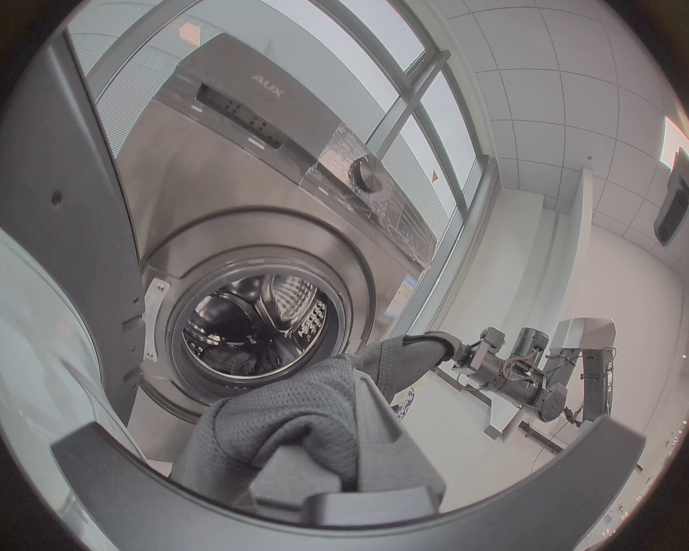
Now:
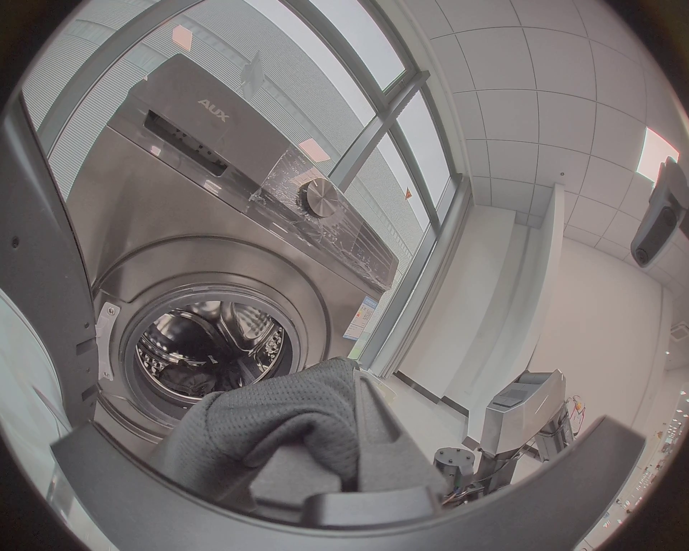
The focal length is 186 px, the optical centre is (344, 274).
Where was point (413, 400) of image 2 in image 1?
[438, 386]
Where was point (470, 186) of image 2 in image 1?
[497, 169]
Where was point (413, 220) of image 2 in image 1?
[438, 204]
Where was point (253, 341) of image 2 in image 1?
[290, 322]
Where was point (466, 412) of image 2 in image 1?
[489, 401]
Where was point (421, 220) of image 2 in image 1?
[446, 205]
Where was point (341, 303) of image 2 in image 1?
[386, 279]
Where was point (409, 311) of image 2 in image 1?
[436, 296]
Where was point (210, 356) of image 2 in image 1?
[248, 336]
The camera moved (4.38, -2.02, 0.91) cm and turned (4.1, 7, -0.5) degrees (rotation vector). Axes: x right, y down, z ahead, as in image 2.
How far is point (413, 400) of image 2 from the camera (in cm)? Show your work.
Match in image 1: (438, 386)
Lens distortion: too large to triangulate
Depth ≈ 170.9 cm
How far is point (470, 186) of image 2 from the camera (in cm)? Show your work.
Match in image 1: (497, 169)
Lens distortion: too large to triangulate
Depth ≈ 224.9 cm
